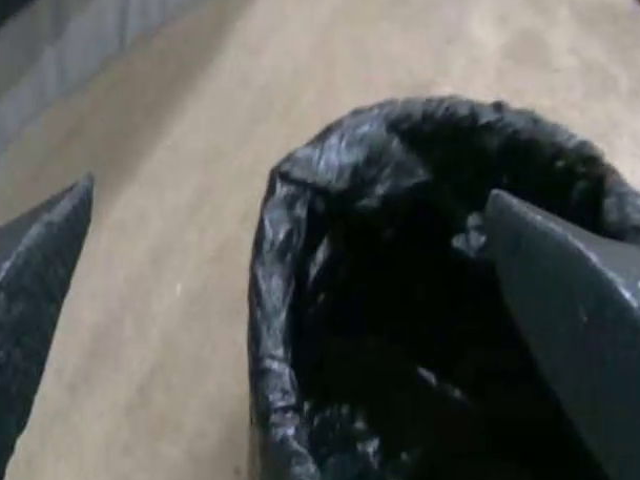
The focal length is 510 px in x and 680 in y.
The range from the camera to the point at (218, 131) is 64.9 cm.
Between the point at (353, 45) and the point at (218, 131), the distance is 26.8 cm.
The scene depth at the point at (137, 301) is 50.7 cm.
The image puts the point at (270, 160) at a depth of 64.9 cm.
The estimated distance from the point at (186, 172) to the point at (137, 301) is 14.9 cm.
